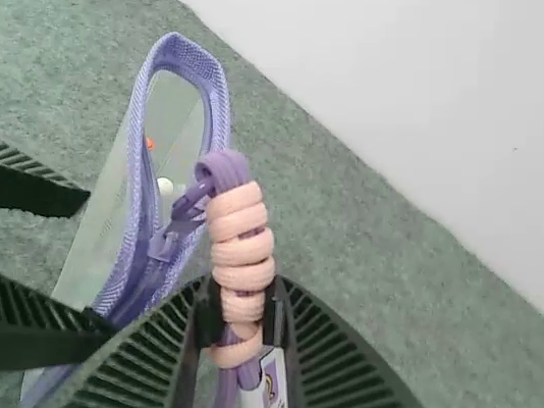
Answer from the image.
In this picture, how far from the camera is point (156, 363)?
4 inches.
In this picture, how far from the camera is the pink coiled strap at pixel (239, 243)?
4 inches.
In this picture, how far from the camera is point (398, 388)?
3 inches.
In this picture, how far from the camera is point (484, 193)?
20 inches.
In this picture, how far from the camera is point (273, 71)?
22 inches.
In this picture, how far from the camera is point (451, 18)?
17 inches.
